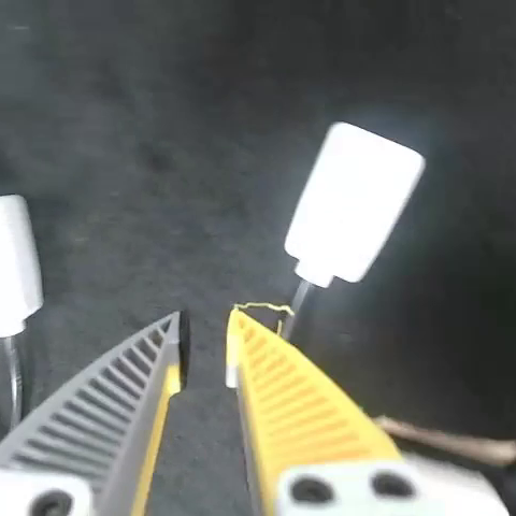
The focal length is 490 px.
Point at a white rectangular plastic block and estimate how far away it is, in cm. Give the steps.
Location: (354, 204)
Edge pixels: (316, 283), (382, 136)
Size in pixels = √((382 − 316)² + (283 − 136)²) = 161 px
Actual size ≈ 6.0 cm
Distance from the camera = focal length × actual size ÷ size in pixels = 490 × 6.0 ÷ 161 = 18.3 cm
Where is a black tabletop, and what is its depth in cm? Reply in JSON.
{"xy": [146, 97], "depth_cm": 18.5}
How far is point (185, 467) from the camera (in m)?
0.224
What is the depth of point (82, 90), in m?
0.187
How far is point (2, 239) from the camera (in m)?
0.188
